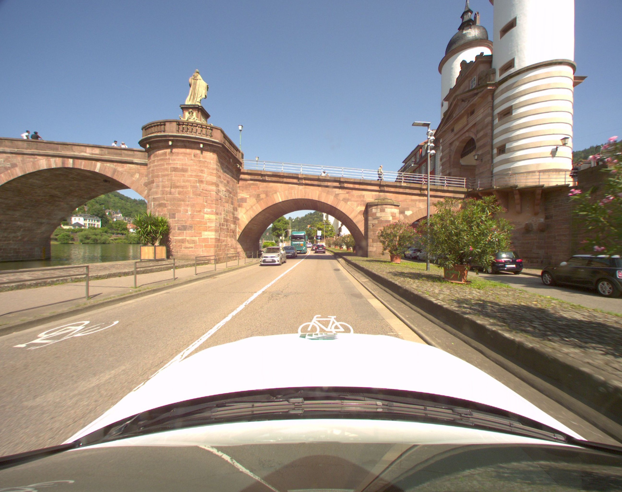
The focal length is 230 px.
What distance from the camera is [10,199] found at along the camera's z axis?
76.6 ft

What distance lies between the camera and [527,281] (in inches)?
450

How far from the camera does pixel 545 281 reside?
1049 centimetres

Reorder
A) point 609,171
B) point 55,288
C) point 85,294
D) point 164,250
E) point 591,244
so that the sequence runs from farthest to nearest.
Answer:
point 164,250 → point 55,288 → point 85,294 → point 591,244 → point 609,171

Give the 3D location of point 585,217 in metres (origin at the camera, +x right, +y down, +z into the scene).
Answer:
(3.24, -0.32, 2.79)

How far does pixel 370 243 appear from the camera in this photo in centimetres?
1993

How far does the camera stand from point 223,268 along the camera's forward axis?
1452 centimetres

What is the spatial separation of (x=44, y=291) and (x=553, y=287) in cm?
1822

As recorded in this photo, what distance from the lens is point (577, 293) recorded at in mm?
8479

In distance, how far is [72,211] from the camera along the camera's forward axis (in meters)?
29.6

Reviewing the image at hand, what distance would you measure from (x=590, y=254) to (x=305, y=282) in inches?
309

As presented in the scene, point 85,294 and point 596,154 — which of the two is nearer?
point 596,154

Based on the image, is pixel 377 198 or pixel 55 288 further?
pixel 377 198

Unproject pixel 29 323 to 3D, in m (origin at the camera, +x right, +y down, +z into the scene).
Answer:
(-5.55, 1.50, 4.52)

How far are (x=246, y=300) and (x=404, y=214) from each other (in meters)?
17.7

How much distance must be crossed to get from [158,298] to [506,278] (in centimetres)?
1598

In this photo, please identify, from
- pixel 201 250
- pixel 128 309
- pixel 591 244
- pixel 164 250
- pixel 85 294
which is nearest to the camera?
pixel 591 244

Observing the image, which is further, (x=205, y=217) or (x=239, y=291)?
(x=205, y=217)

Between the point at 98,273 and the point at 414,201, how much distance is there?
21.3m

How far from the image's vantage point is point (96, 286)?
789 centimetres

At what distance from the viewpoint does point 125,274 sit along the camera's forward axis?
1035 cm

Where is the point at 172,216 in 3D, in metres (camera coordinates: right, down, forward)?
(-9.85, -1.92, 16.02)

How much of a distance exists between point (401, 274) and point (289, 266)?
9.68m
